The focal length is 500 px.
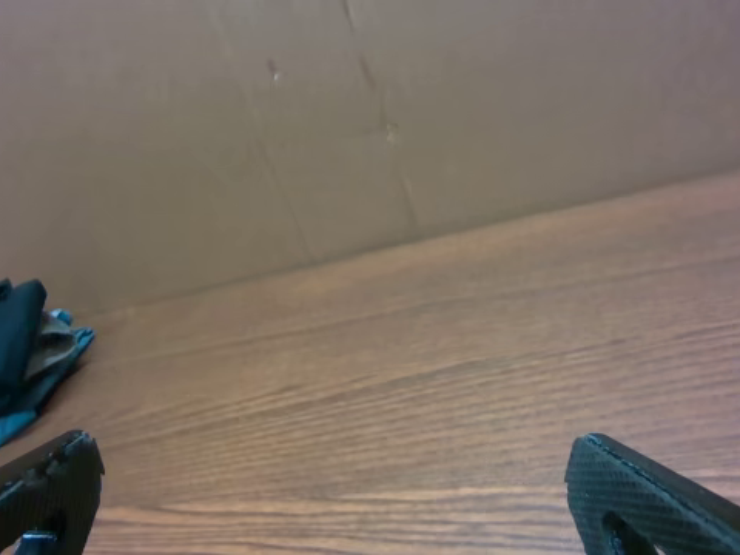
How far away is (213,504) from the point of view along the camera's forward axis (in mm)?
348

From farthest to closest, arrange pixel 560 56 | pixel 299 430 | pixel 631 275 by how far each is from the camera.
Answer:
pixel 560 56 → pixel 631 275 → pixel 299 430

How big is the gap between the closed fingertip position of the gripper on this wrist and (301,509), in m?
0.258

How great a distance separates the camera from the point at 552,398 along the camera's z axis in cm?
34.6

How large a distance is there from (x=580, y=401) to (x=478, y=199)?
330 mm

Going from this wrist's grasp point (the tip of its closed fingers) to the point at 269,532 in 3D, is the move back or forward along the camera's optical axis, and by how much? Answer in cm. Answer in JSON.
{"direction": "forward", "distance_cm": 21.9}

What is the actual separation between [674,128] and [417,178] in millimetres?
277

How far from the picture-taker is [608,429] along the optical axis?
1.024ft

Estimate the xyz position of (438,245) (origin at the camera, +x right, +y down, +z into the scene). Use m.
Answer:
(0.082, -0.038, 0.614)

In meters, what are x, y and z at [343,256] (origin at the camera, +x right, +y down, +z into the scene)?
(-0.037, -0.028, 0.674)

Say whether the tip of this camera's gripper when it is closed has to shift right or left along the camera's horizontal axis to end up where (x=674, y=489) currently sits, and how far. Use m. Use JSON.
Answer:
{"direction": "right", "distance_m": 0.049}

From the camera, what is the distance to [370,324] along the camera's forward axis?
0.500 m

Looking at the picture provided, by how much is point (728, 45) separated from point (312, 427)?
1.772 ft

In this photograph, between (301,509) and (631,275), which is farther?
(631,275)

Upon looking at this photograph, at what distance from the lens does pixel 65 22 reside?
546mm

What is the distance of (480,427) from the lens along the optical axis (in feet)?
1.120

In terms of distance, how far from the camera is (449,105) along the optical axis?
0.565m

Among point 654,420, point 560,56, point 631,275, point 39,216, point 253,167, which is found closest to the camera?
point 654,420

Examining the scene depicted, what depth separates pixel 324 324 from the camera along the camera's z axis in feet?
1.729

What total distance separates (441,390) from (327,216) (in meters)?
0.330

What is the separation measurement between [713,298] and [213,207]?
545mm

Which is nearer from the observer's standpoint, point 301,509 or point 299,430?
point 301,509

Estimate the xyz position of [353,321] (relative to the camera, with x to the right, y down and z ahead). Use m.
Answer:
(-0.017, 0.045, 0.516)

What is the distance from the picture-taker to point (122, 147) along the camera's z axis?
24.46 inches

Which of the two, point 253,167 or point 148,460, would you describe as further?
point 253,167

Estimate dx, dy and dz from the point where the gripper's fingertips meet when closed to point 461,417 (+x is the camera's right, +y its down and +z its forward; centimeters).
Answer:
(7.1, 6.3, 26.0)

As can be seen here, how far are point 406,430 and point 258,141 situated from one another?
0.403 metres
